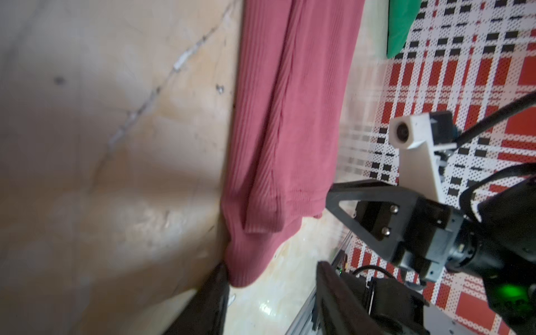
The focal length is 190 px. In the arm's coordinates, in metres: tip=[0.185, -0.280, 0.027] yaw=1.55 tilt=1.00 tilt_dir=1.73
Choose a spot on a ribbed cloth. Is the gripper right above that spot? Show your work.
Ribbed cloth: at (298, 35)
Going straight down, the gripper lands at: (261, 269)
Gap right in the image ~ 0.035 m
Gap up in the image ~ 0.105 m
Image right, in the arm's axes = (cos(yaw), sin(yaw)) = (cos(1.55), sin(1.55)) = (0.021, 1.000)
Image up, in the arm's axes = (-sin(yaw), cos(yaw)) = (-1.000, 0.021)
Move = gap right * image right + gap up * image up = 0.035 * (0.021, 1.000) + 0.105 * (-1.000, 0.021) = (-0.104, 0.037) m
Goal = tip + move = (0.185, -0.280) + (-0.104, 0.037) = (0.081, -0.243) m
Length of the move = sqrt((-0.104)**2 + 0.037**2) = 0.110 m
Lined up (within 0.02 m)? 0.110 >= 0.02, so no
